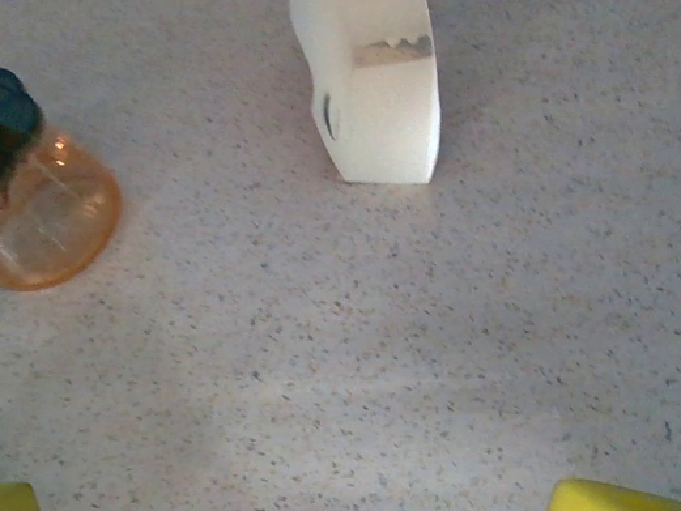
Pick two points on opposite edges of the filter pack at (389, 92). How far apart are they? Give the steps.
True span ≈ 6.6 cm
Opposite edges: (313, 92), (438, 92)
Span in the image = 438 - 313 = 125 px
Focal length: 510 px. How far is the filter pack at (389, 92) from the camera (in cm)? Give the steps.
Distance = focal length · true span / span in the image = 510 · 6.6 / 125 = 26.9 cm
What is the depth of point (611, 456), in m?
0.22
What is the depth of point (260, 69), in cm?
37.8
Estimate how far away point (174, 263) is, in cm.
31.4
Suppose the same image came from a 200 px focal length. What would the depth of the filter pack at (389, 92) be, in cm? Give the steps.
Distance = focal length · true span / span in the image = 200 · 6.6 / 125 = 10.6 cm
